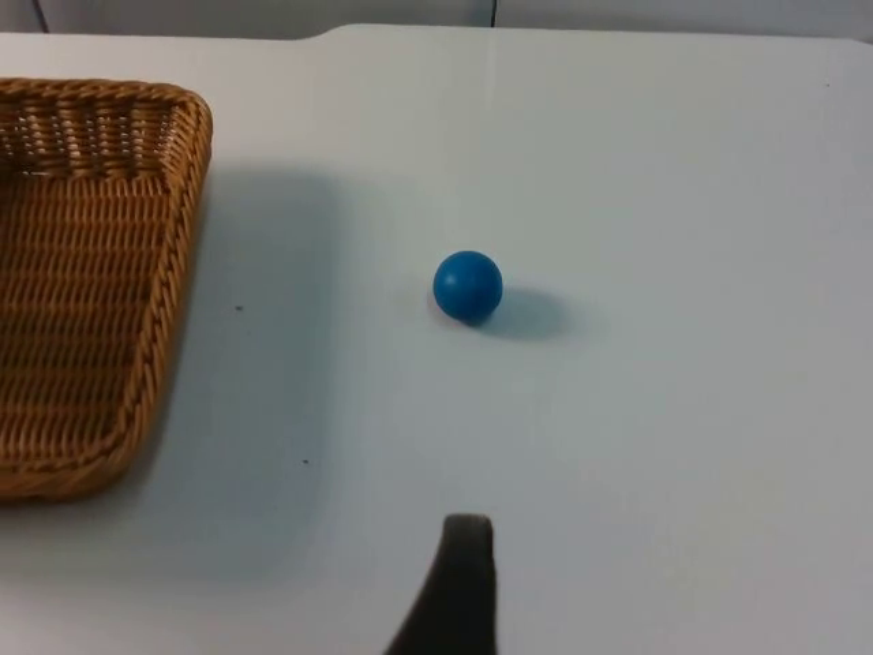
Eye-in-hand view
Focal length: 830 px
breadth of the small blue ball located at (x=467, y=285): 43 mm
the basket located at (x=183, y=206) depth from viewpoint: 486 mm
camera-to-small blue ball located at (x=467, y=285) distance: 497 mm
